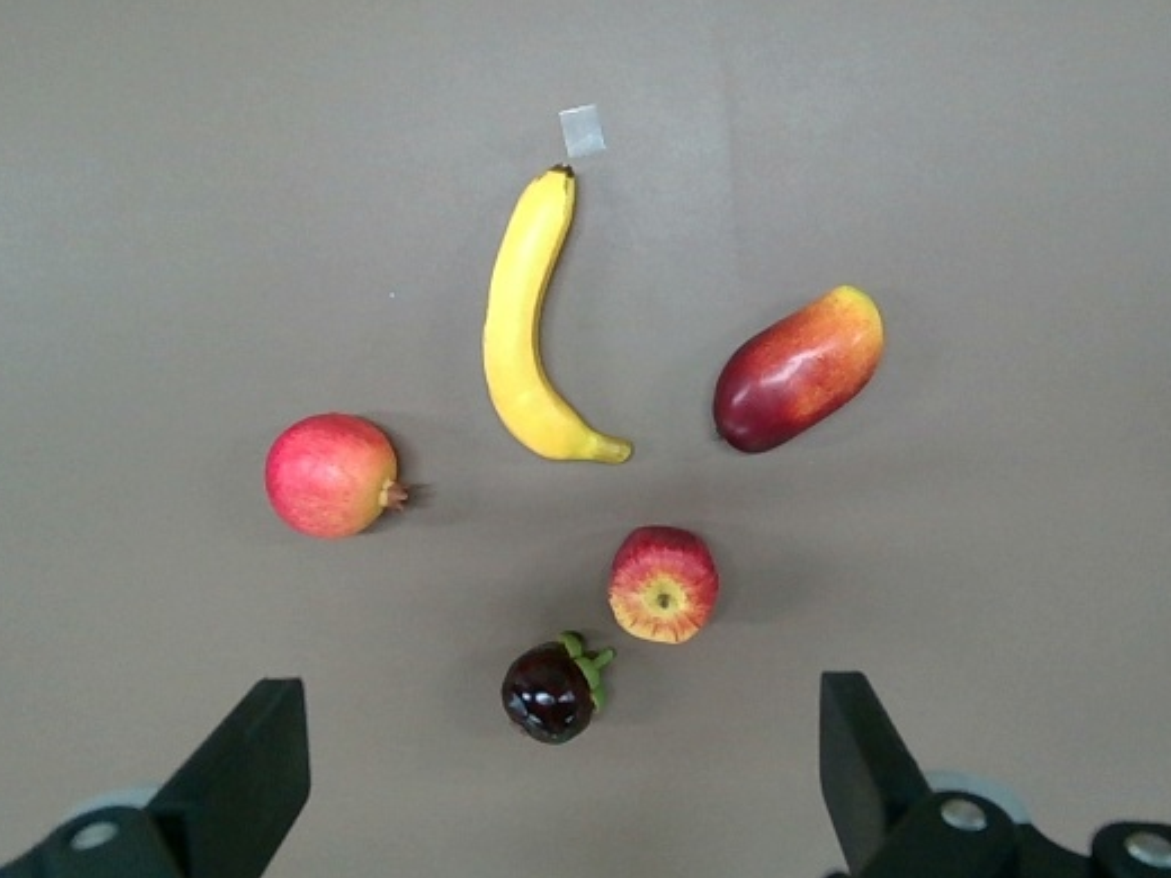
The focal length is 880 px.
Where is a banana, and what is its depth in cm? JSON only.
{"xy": [539, 417], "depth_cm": 54.1}
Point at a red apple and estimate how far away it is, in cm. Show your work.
Position in the image: (665, 568)
Edges: (654, 640), (673, 527)
Size in the image = sqrt((673 - 654)^2 + (640 - 527)^2) = 115 px
True size: about 6.9 cm
Distance = focal length * true size / size in the image = 880 * 6.9 / 115 = 52.8 cm
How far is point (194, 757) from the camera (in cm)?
12.0
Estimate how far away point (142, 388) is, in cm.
58.1
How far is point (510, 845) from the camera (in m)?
0.601
